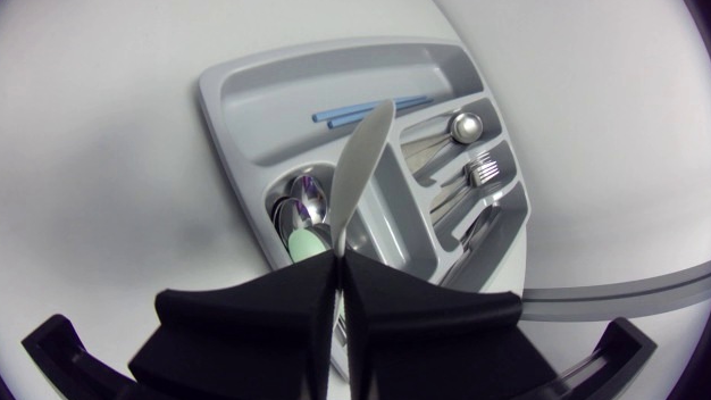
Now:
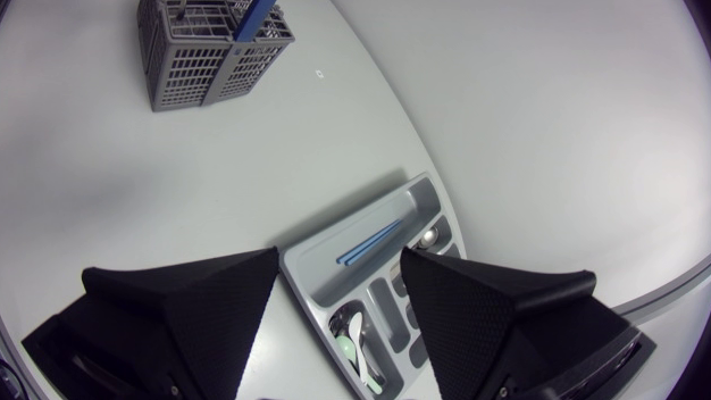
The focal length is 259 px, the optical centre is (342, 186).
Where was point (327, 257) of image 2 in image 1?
[297, 108]
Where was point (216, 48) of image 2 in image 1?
out of view
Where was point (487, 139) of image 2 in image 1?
[533, 29]
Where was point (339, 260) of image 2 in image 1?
[316, 117]
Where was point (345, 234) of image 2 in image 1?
[332, 86]
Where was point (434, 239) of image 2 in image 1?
[478, 132]
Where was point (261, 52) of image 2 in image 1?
out of view
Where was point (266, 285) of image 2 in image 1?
on the gripper
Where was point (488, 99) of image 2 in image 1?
out of view
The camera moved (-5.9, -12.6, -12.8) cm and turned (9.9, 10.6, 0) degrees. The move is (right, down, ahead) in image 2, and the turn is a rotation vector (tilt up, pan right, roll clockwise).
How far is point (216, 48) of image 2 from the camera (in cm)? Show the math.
In image 1: out of view, so can't triangulate
Depth by eye ≈ 19.3 cm
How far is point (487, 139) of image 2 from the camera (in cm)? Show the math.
In image 1: (533, 29)
Lens distortion: too large to triangulate
Depth by eye ≈ 58.0 cm
